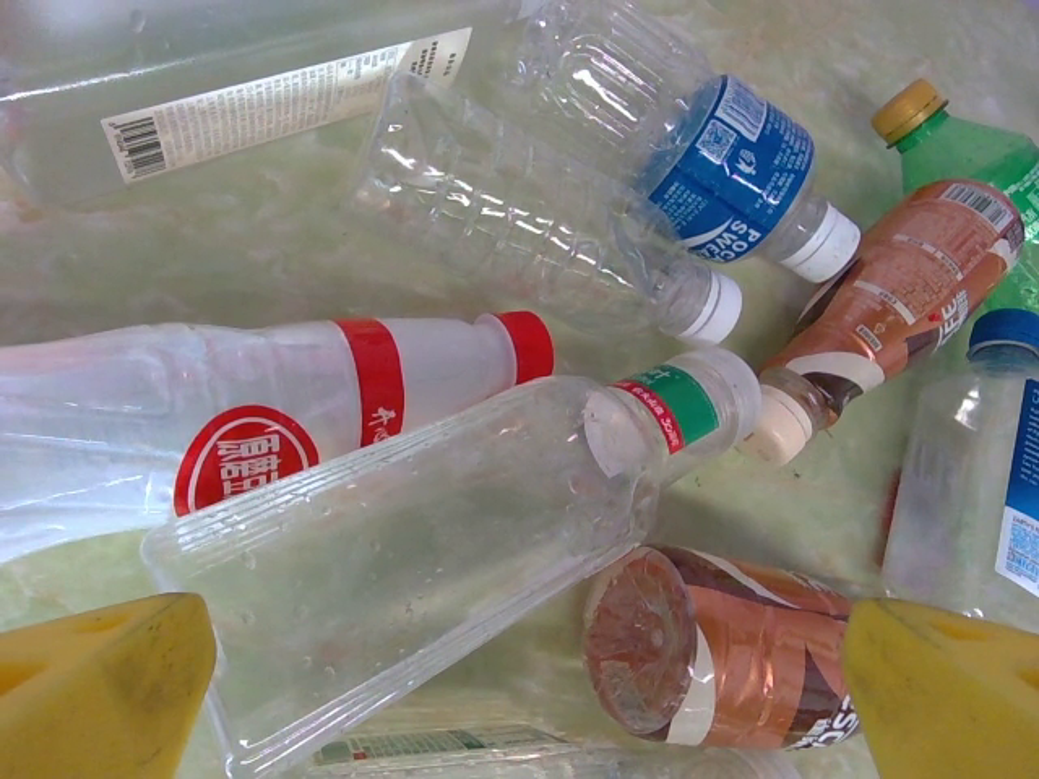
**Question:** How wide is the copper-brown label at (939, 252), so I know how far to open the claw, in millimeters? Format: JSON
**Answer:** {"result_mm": 50}

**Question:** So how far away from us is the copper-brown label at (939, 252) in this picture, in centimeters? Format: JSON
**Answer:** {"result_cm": 26.6}

